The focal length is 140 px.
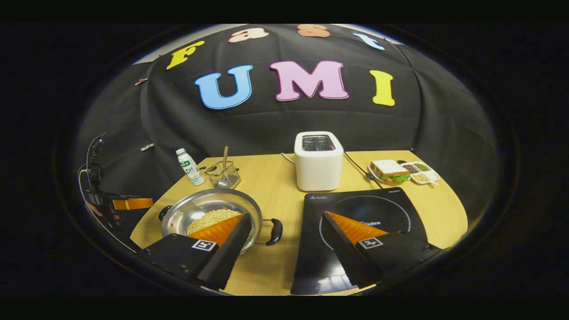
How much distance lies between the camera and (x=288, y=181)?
490mm

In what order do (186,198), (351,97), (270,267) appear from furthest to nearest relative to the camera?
(351,97)
(186,198)
(270,267)

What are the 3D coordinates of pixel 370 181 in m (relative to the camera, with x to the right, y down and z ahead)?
(0.295, 0.040, 0.389)

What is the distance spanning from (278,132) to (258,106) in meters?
0.21

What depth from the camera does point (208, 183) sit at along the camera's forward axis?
52.4 centimetres

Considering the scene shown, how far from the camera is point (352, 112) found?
24.10 inches

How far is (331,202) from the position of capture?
30.5 centimetres

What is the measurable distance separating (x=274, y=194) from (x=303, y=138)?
232 mm

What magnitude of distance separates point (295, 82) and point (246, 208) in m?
0.69

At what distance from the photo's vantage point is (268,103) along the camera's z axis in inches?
25.31

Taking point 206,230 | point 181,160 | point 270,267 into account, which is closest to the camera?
point 206,230

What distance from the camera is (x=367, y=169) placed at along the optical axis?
454mm

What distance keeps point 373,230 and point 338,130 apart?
2.366ft

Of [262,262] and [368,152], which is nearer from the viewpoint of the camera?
[262,262]

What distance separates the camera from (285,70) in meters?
0.51

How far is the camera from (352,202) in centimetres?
28.8

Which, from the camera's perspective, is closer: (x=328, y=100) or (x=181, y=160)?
(x=181, y=160)

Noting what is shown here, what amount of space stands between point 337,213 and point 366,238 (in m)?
0.21

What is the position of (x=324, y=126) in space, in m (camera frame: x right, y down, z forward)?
(0.221, -0.280, 0.690)

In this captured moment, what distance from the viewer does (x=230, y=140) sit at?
78.8 centimetres

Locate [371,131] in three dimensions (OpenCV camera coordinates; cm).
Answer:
(53.3, -27.3, 66.2)

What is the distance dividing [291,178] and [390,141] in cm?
78.1

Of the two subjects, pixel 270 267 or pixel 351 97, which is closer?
pixel 270 267
